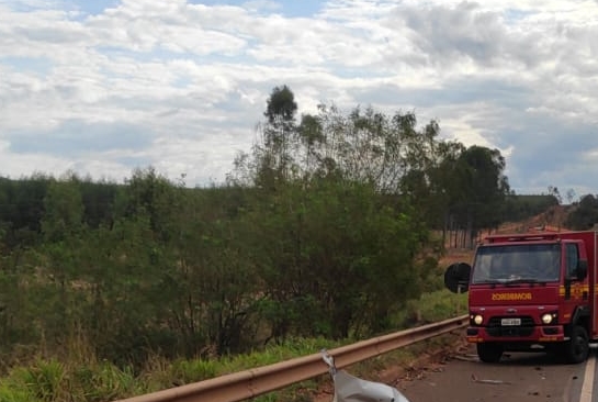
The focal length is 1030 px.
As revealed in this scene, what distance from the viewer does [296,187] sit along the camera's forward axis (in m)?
21.6

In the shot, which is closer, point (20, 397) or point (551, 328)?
point (20, 397)

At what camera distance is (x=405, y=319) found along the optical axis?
25.0m

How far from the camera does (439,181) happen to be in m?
37.9

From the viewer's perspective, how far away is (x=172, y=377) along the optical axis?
11198mm

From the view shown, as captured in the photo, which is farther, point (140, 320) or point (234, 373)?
point (140, 320)

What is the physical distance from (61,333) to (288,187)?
6.08m

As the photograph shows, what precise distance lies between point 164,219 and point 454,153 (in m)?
21.4

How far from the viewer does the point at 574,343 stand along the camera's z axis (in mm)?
19536

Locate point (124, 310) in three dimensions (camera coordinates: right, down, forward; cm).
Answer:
(-309, 193, 1803)

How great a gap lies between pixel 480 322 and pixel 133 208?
7678mm

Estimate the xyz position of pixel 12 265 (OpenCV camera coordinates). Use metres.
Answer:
(-5.65, 1.27, 20.10)

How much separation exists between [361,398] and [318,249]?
33.4 feet

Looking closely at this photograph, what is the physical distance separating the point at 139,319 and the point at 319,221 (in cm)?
424

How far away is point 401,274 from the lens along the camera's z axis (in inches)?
831

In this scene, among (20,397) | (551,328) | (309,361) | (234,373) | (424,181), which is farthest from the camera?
(424,181)

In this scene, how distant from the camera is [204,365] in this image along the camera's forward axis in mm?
12008

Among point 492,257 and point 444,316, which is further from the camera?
point 444,316

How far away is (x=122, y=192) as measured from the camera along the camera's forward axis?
1001 inches

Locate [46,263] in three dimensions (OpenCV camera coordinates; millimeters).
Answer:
(-4763, 1173, 19239)

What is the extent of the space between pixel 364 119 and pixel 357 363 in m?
18.7

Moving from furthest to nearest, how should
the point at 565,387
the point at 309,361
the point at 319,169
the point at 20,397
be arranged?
1. the point at 319,169
2. the point at 565,387
3. the point at 309,361
4. the point at 20,397

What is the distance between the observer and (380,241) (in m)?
20.5
